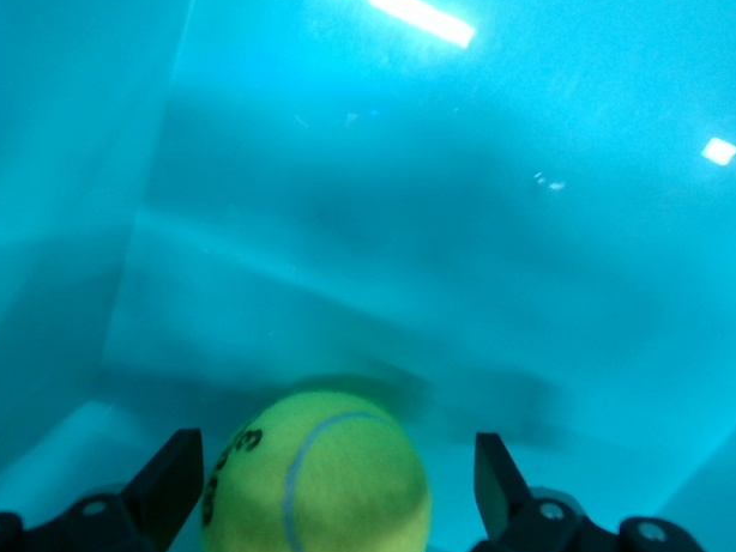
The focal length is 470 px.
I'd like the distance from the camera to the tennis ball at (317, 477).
128mm
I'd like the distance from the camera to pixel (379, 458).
136mm
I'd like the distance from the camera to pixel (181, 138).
132mm
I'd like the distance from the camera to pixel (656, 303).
147mm
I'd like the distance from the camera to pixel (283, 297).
150mm
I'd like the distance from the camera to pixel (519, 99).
125mm
